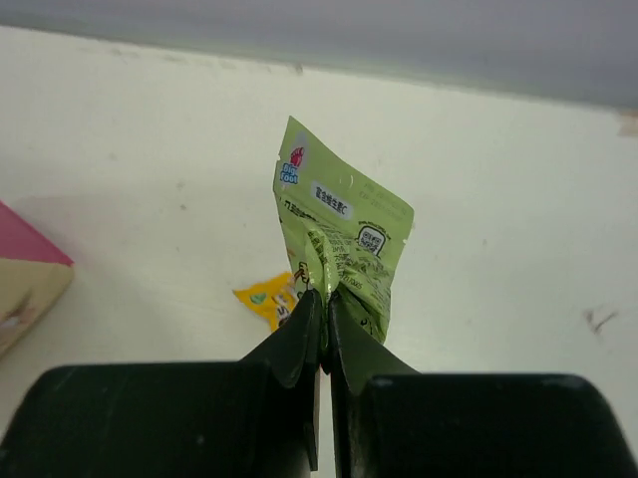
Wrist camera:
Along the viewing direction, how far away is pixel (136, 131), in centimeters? 46 cm from the camera.
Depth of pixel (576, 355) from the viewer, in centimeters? That's 38 cm.
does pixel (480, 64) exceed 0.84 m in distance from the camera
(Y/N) N
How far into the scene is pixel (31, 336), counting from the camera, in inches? It's roughly 15 in from the lens.
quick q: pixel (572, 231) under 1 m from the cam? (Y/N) Y
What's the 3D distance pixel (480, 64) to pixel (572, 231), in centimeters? It comes to 23 cm.
